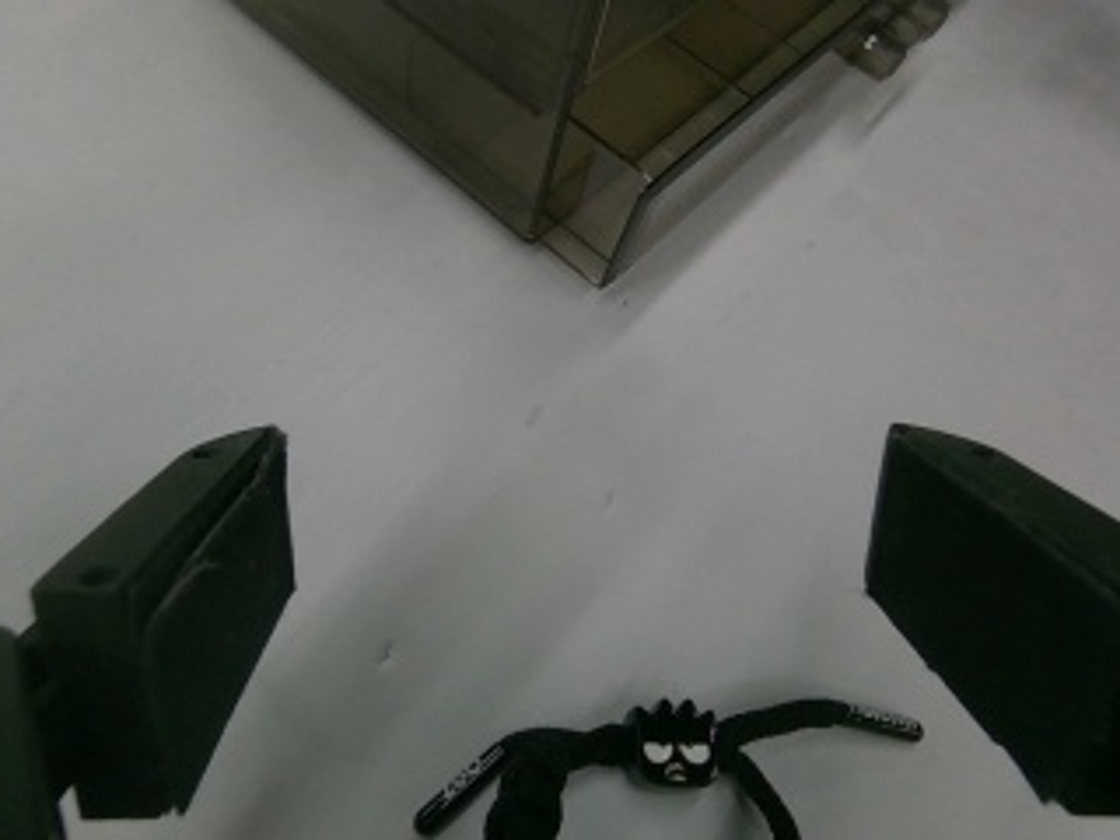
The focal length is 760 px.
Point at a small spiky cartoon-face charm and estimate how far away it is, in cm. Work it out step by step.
Location: (673, 729)
Edges: (640, 746), (713, 741)
Apparent size = sqrt((713 - 640)^2 + (746 - 741)^2) = 73 px
Actual size: about 1.2 cm
Distance = focal length * actual size / apparent size = 760 * 1.2 / 73 = 12.5 cm
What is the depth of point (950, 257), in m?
0.190
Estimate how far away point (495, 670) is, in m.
0.132
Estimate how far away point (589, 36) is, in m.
0.122
